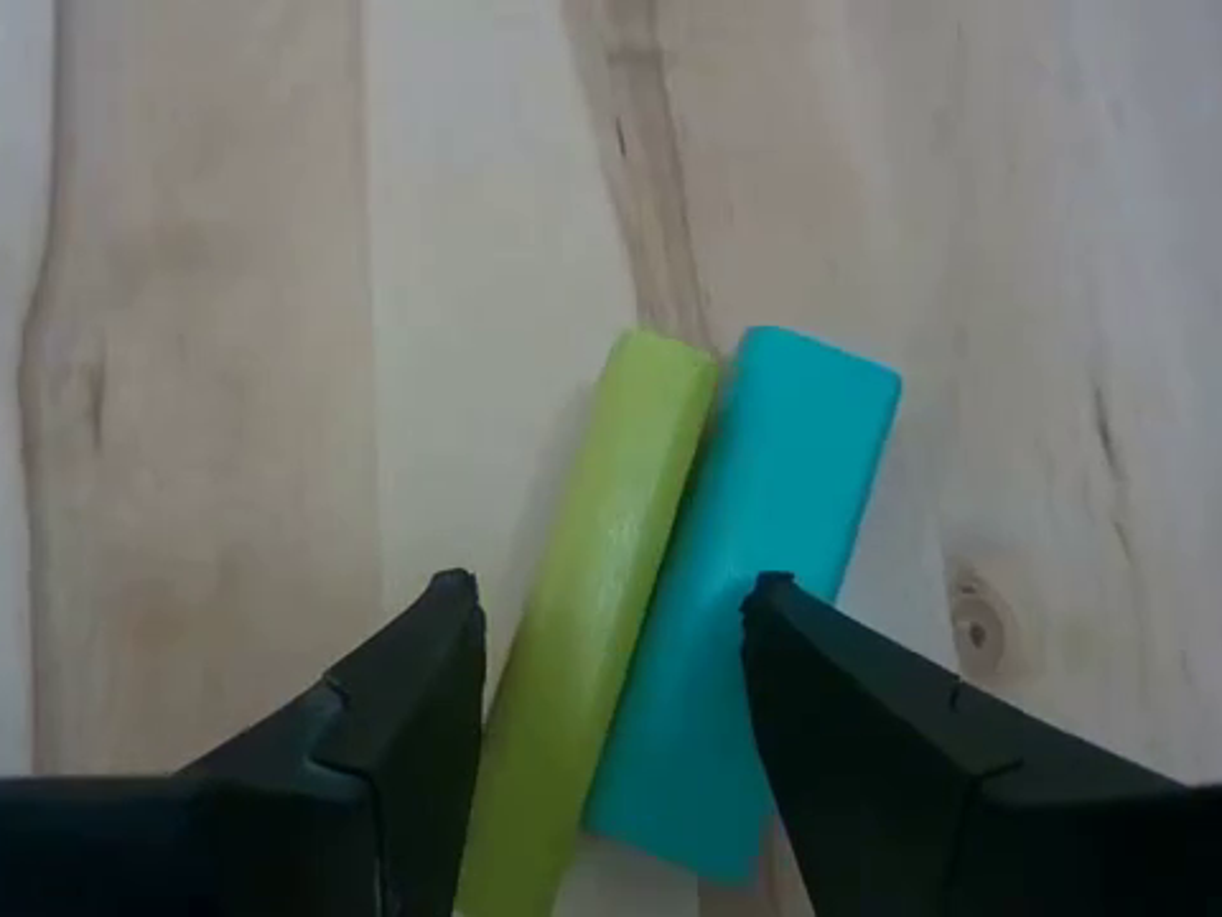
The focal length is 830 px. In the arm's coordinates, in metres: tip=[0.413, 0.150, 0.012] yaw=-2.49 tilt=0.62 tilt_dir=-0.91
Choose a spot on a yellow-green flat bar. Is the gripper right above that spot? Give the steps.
Yellow-green flat bar: pixel (584, 612)
Where the gripper would land: (617, 610)
Offset right in the image ≈ -0.005 m
Offset up in the image ≈ 0.000 m
Image right, in the arm's axes = (cos(yaw), sin(yaw)) = (cos(-2.49), sin(-2.49)) = (-0.795, -0.606)
Image up, in the arm's axes = (-sin(yaw), cos(yaw)) = (0.606, -0.795)
Move = offset right × image right + offset up × image up = -0.005 × (-0.795, -0.606) + 0.000 × (0.606, -0.795) = (0.004, 0.003) m
New position = tip + move = (0.413, 0.150) + (0.004, 0.003) = (0.417, 0.153) m
Distance to move = √(0.004² + 0.003²) = 0.005 m
Lined up (within 0.02 m)? 0.005 < 0.02, so yes
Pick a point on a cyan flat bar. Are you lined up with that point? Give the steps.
Cyan flat bar: pixel (734, 541)
Where the gripper would land: (617, 610)
Offset right in the image ≈ 0.016 m
Offset up in the image ≈ 0.010 m
Image right, in the arm's axes = (cos(yaw), sin(yaw)) = (cos(-2.49), sin(-2.49)) = (-0.795, -0.606)
Image up, in the arm's axes = (-sin(yaw), cos(yaw)) = (0.606, -0.795)
Move = offset right × image right + offset up × image up = 0.016 × (-0.795, -0.606) + 0.010 × (0.606, -0.795) = (-0.007, -0.018) m
New position = tip + move = (0.413, 0.150) + (-0.007, -0.018) = (0.406, 0.132) m
Distance to move = √((-0.007)² + (-0.018)²) = 0.019 m
Lined up (within 0.02 m)? 0.019 < 0.02, so yes
